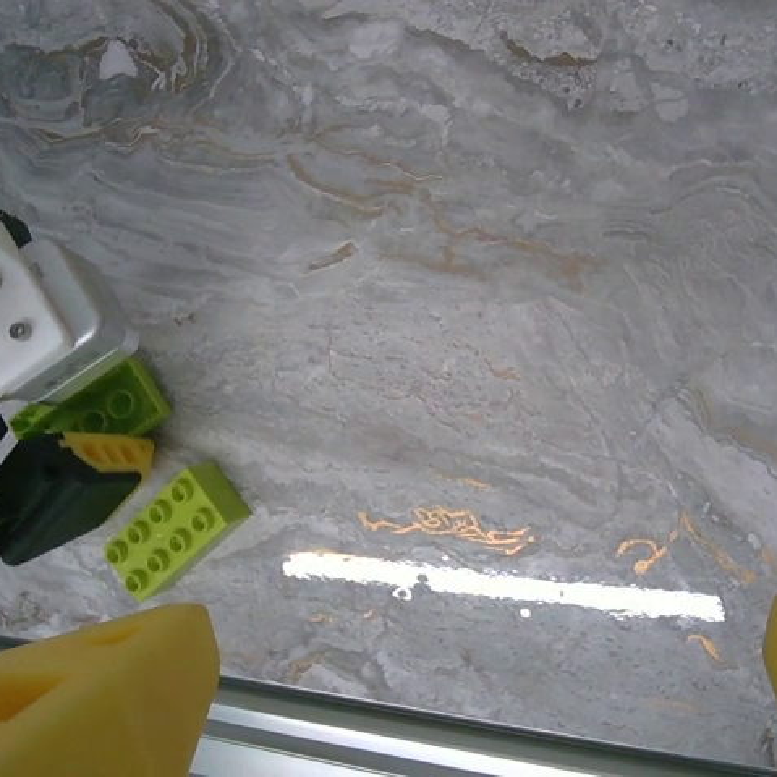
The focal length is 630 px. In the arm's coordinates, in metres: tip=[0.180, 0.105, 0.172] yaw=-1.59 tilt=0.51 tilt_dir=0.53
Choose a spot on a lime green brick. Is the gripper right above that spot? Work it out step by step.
Lime green brick: pixel (191, 517)
Going straight down, the gripper lands at: (602, 471)
Offset right in the picture: about -0.174 m
Offset up in the picture: about -0.020 m
Picture right, in the arm's axes = (cos(yaw), sin(yaw)) = (cos(-1.59), sin(-1.59)) = (-0.019, -1.000)
Picture up, in the arm's axes = (-sin(yaw), cos(yaw)) = (1.000, -0.019)
Move = offset right * picture right + offset up * picture up = -0.174 * (-0.019, -1.000) + (-0.020) * (1.000, -0.019) = (-0.017, 0.174) m
Goal = tip + move = (0.180, 0.105) + (-0.017, 0.174) = (0.163, 0.279) m
Distance to move = sqrt((-0.017)^2 + 0.174^2) = 0.175 m
Lined up (within 0.02 m)? 0.175 >= 0.02, so no
